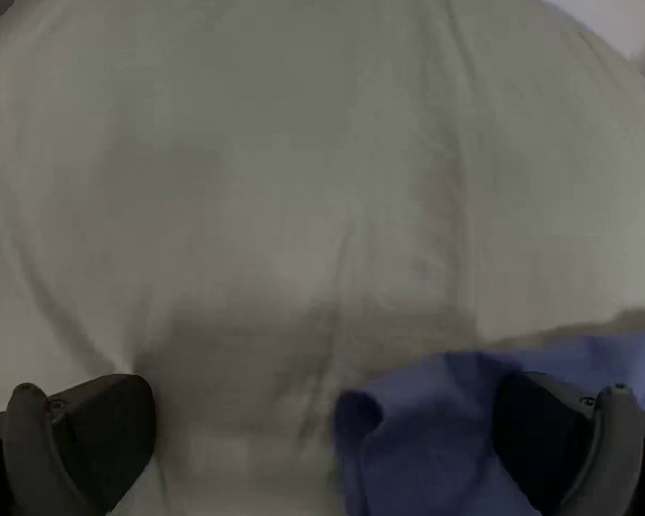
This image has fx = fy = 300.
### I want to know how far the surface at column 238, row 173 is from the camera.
approx. 3.5 inches

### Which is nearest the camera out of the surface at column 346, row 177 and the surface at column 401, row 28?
the surface at column 346, row 177

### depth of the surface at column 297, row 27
approx. 4.8 inches

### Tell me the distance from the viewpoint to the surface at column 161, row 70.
approx. 4.0 inches

